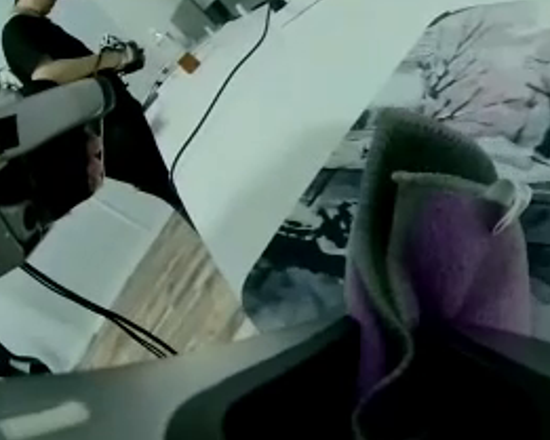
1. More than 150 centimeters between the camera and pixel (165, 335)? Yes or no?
yes
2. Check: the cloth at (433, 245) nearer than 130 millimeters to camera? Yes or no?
yes
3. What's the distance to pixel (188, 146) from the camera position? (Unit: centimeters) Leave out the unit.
55.1
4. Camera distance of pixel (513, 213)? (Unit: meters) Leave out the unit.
0.089
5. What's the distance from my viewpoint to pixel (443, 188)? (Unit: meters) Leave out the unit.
0.097
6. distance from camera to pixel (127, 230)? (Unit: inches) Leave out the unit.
111.9
